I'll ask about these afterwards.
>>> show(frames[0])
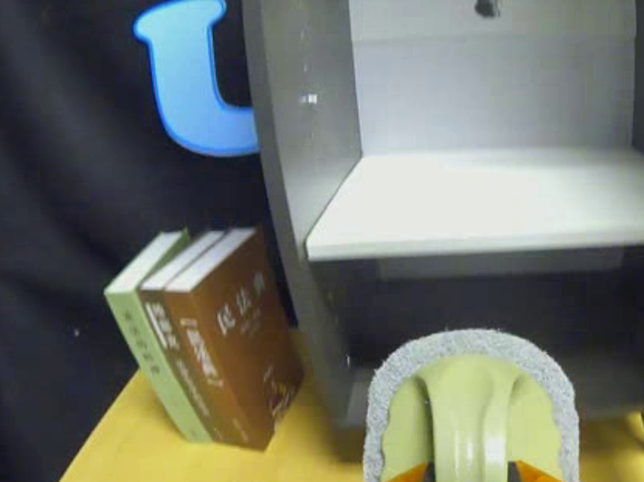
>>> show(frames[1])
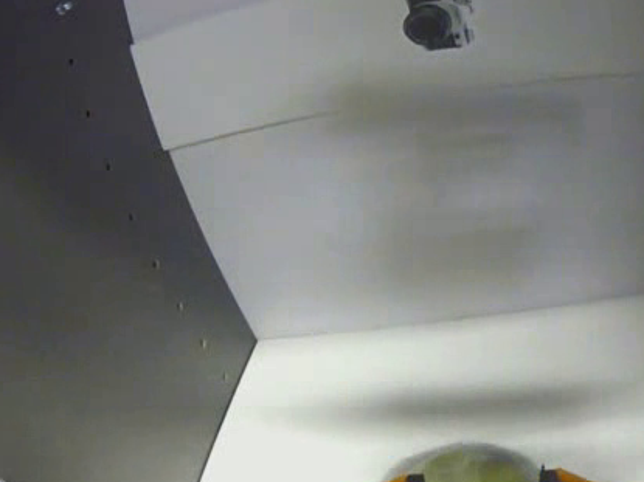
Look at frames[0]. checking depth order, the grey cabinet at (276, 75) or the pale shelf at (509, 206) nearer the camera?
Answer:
the grey cabinet
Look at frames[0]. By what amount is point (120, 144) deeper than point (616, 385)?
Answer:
14.0 in
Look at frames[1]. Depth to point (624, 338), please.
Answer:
9.4 in
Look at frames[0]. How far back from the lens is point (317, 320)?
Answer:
16.9 in
